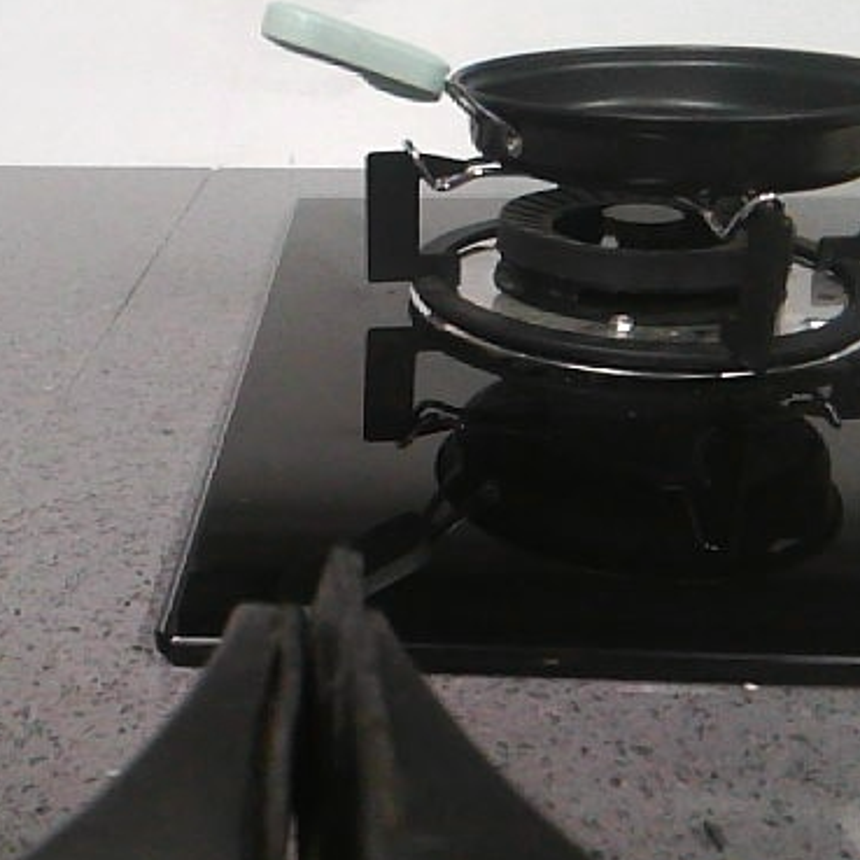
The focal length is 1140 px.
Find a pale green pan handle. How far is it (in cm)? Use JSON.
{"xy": [404, 71], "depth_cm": 36.7}
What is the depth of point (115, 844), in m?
0.072
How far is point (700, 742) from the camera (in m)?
0.229
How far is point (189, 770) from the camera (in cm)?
8.4
